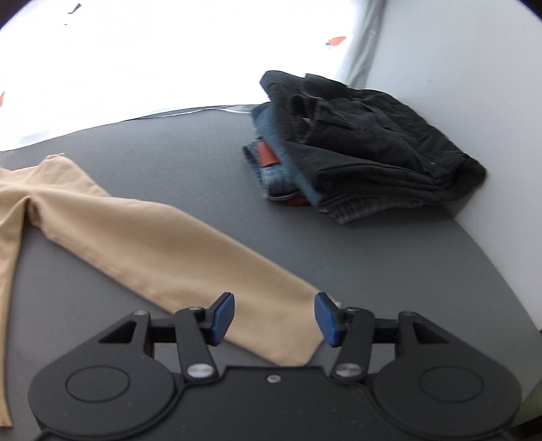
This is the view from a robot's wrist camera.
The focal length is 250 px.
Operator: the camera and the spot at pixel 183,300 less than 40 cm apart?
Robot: Yes.
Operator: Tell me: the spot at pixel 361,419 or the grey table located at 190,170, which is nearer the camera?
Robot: The spot at pixel 361,419.
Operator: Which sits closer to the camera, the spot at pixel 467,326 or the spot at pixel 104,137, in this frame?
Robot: The spot at pixel 467,326.
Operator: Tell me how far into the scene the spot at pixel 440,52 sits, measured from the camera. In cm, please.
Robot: ~32.0 cm.
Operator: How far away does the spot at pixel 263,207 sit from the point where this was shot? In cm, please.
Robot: ~32.4 cm.
